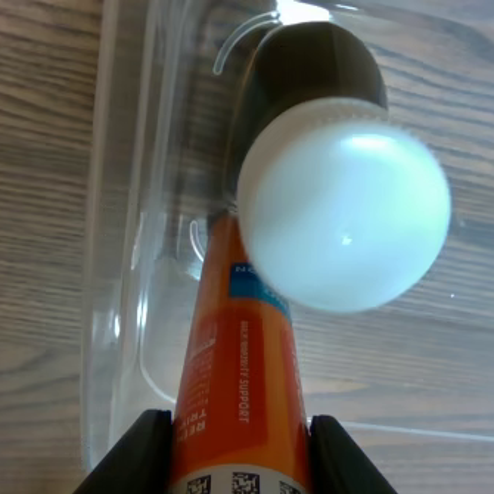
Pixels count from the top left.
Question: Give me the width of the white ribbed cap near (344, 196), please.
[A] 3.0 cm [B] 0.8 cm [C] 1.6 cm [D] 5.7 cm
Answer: [A] 3.0 cm

